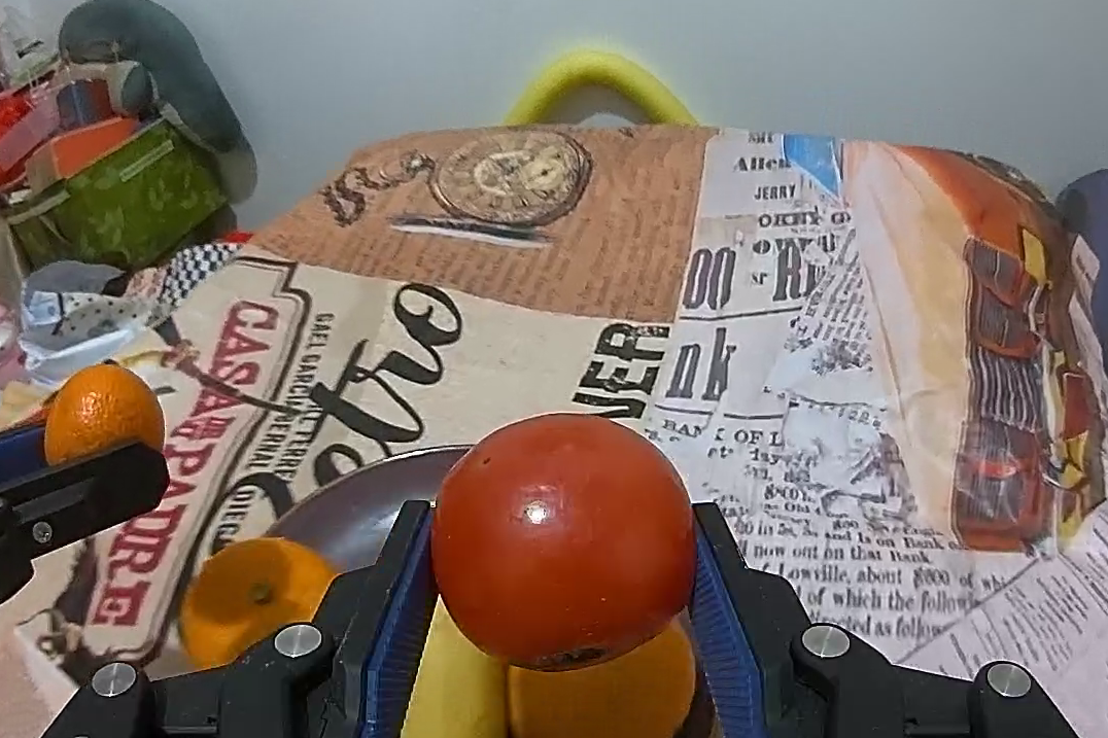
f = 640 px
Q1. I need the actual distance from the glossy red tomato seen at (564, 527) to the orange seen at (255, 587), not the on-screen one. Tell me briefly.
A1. Estimated: 14.2 centimeters.

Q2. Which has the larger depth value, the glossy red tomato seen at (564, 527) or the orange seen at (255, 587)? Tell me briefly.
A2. That would be the orange.

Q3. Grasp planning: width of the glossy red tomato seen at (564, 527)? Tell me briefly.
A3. My estimate is 4.5 centimeters.

